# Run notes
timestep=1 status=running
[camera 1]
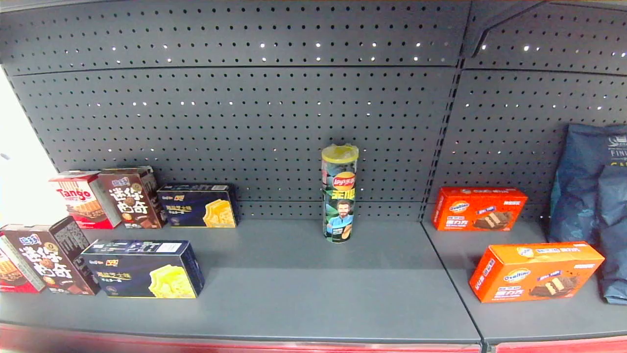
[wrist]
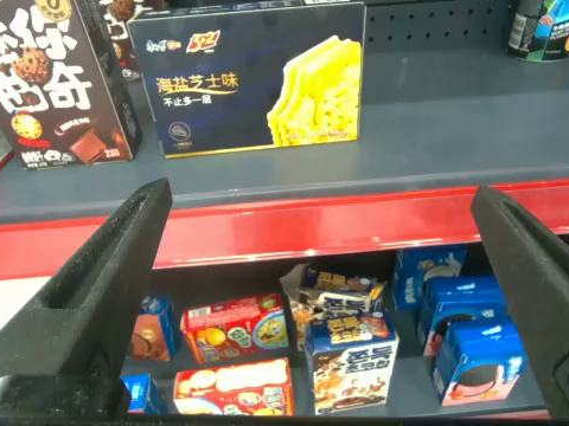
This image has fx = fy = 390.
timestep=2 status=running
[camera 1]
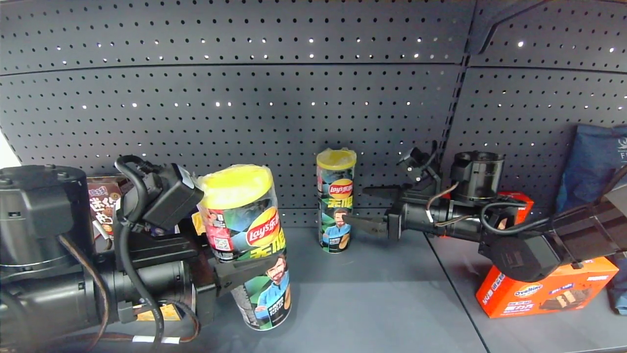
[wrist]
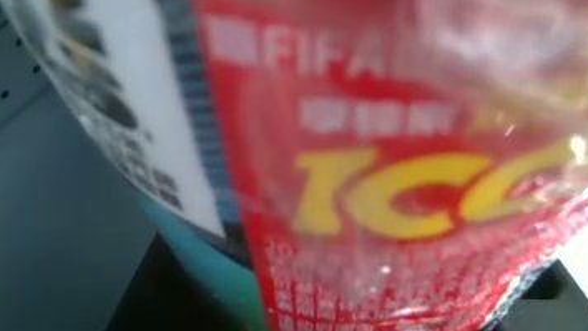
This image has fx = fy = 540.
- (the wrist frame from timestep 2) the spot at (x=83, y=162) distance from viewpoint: 0.31 metres
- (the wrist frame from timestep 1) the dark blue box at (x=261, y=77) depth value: 0.27 metres
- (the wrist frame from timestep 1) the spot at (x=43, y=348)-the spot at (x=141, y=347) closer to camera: The spot at (x=43, y=348)
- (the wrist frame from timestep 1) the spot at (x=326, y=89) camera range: 0.28 metres
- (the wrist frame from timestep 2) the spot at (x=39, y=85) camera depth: 0.34 metres
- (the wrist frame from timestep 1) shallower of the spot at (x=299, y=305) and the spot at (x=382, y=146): The spot at (x=382, y=146)
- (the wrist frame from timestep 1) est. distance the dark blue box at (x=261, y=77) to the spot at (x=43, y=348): 0.23 metres
